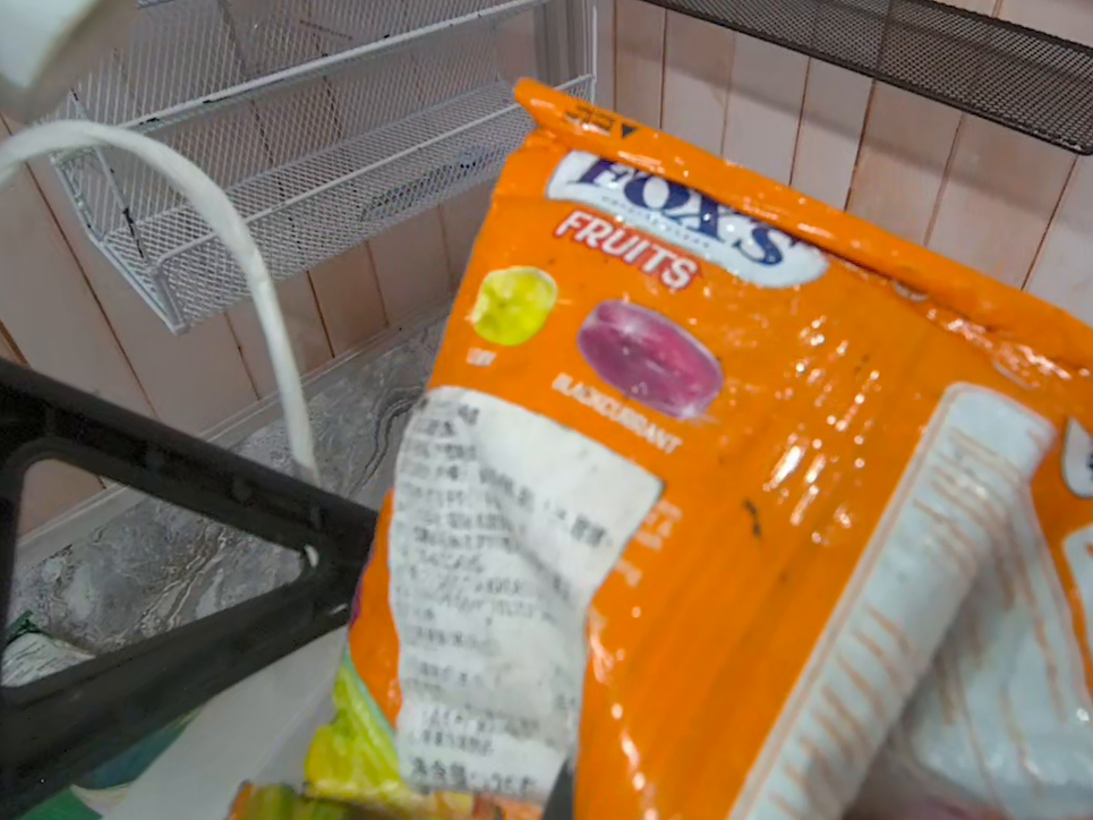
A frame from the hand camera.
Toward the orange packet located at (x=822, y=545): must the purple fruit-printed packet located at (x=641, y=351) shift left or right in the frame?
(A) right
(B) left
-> A
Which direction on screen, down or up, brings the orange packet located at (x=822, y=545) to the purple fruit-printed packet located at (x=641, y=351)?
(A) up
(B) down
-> A
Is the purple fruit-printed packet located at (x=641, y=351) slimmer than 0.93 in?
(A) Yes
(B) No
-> A
